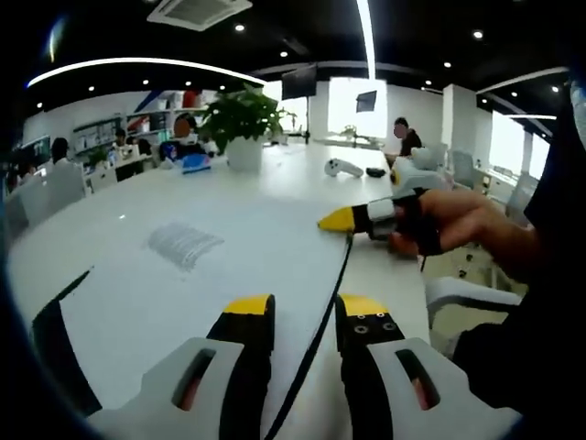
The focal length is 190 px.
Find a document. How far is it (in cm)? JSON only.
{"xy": [192, 267], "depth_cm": 18.7}
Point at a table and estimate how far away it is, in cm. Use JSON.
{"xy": [293, 180], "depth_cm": 56.7}
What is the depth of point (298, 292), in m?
0.167
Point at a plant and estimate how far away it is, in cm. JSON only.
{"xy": [240, 114], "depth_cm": 57.3}
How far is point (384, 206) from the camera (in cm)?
21.6
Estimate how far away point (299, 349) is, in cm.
11.7
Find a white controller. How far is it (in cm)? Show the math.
Position in the image: (343, 168)
Endpoints: (324, 167), (361, 168)
Apparent size = √((361 − 324)² + (168 − 167)²) = 37 px
Real size ≈ 12.6 cm
Depth = focal length × real size / apparent size = 190 × 12.6 / 37 = 64.7 cm
